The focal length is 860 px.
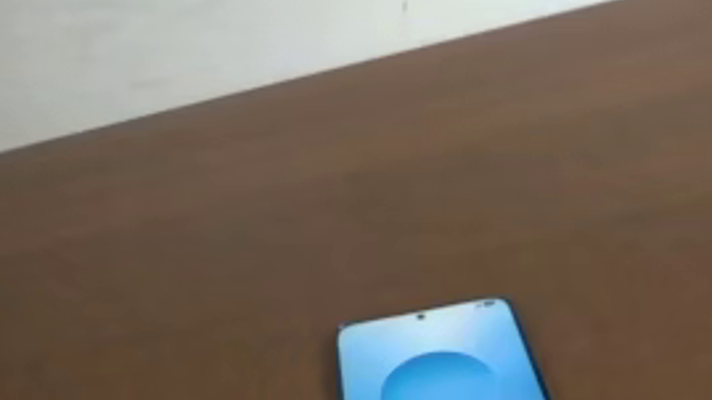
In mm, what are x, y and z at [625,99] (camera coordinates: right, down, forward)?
(152, -58, 513)

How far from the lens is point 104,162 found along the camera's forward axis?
0.565 meters

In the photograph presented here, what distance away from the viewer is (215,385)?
1.185 feet

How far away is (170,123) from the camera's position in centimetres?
60.0

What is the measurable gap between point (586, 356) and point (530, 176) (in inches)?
5.41

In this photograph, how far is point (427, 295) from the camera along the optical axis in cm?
39.1

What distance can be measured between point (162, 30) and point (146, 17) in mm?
14

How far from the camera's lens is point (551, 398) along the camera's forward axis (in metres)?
0.327

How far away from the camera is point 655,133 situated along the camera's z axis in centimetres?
47.3

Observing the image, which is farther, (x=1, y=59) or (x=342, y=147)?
(x=1, y=59)

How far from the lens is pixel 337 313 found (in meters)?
0.390

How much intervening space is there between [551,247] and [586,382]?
8.6 centimetres

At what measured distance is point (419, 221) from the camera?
442 mm

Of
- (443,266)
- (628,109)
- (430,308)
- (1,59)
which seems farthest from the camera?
(1,59)

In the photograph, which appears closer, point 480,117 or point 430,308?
point 430,308

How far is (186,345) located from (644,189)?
9.09 inches

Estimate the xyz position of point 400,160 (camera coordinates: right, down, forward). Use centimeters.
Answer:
(2.4, -2.3, 49.8)

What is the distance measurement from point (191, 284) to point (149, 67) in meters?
0.231

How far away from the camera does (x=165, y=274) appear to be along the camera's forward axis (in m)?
0.440

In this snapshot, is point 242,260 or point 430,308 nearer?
point 430,308

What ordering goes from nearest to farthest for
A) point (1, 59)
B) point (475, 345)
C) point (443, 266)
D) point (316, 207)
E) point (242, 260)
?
1. point (475, 345)
2. point (443, 266)
3. point (242, 260)
4. point (316, 207)
5. point (1, 59)

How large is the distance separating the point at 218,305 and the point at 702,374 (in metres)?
0.208

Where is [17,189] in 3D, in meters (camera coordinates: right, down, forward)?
(-0.227, -0.007, 0.554)
